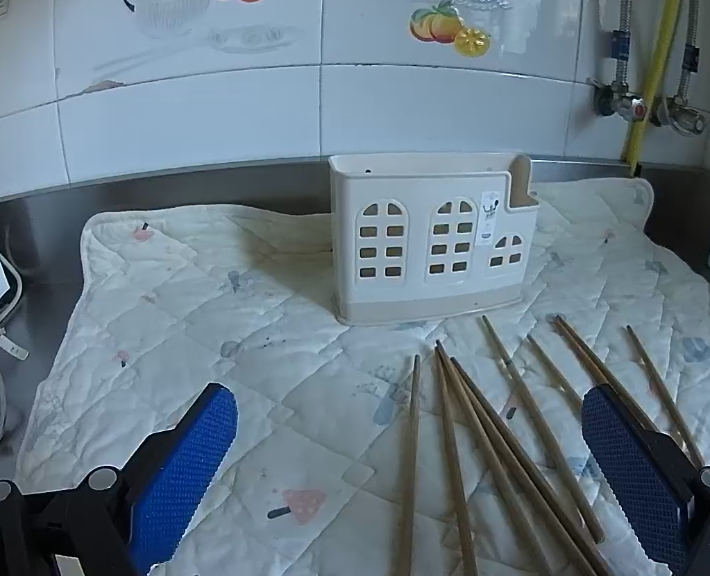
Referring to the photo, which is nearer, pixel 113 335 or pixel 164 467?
pixel 164 467

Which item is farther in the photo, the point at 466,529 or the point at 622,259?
the point at 622,259

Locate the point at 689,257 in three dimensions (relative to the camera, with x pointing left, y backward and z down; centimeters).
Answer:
(-51.7, -51.6, -4.2)

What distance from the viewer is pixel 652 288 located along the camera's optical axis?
428 mm

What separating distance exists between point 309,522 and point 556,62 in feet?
1.843

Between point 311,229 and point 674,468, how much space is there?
439mm

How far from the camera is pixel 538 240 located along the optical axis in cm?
52.6

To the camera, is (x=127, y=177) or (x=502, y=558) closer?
(x=502, y=558)

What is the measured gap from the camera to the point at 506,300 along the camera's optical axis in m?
0.417

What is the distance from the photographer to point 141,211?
1.458ft

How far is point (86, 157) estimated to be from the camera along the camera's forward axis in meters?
0.434

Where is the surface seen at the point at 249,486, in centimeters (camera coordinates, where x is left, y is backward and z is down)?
(7.0, -24.6, 12.6)

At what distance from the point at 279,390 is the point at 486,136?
392mm

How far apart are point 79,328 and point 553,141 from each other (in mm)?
621

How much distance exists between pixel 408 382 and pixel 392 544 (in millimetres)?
139

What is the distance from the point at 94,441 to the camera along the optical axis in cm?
26.5

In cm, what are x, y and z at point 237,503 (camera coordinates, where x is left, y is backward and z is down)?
(7.6, -23.5, 13.3)

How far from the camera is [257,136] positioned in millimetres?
461

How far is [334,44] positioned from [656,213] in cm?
55.7

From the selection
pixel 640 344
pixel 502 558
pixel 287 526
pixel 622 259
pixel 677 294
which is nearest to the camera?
pixel 502 558

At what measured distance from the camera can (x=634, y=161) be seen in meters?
0.516

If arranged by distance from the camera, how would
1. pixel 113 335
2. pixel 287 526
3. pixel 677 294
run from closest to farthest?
1. pixel 287 526
2. pixel 113 335
3. pixel 677 294

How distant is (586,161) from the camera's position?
51.3cm
